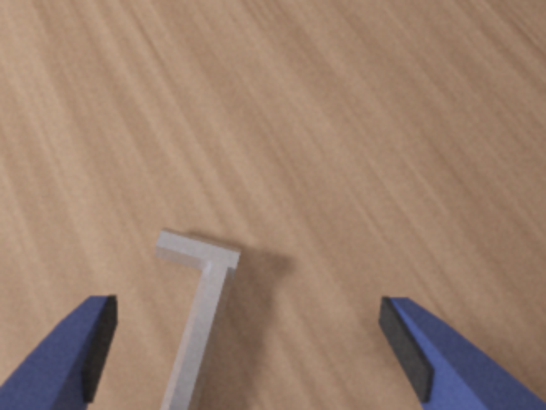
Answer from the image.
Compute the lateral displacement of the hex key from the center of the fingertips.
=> left 1.5 cm
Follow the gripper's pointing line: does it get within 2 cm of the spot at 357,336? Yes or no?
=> no
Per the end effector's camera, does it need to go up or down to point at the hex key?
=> down
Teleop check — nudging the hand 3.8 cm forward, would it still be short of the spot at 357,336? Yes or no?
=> no
